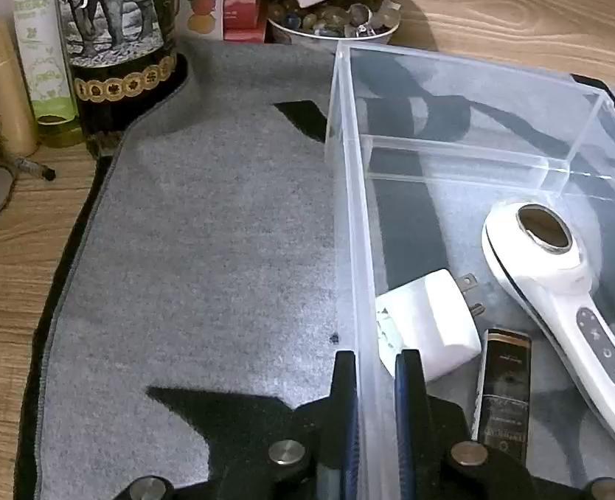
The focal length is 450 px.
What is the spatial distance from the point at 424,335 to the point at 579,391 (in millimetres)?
93

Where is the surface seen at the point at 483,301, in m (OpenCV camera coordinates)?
(0.084, 0.025, 0.206)

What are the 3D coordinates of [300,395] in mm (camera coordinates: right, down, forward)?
(-4, 58, 175)

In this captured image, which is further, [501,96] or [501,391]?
[501,96]

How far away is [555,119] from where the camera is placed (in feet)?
0.76

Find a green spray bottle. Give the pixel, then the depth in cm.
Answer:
[37,10], 21.6 cm

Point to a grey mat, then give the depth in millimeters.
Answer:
[204, 254], 220 millimeters

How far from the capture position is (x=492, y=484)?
64mm

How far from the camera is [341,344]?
0.19 meters

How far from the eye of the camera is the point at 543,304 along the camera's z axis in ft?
0.59

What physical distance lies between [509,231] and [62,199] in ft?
0.85

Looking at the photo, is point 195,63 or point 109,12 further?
point 195,63

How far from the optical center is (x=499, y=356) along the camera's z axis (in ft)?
0.57

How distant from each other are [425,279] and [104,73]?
20.3 cm

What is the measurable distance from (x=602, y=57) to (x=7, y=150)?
1.930ft

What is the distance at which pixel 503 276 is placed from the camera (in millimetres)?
194

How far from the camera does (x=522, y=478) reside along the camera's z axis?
64mm

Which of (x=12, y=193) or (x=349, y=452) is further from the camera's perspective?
(x=12, y=193)

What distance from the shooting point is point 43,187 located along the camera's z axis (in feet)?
0.87

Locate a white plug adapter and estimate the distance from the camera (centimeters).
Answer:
(428, 324), 15.7 centimeters
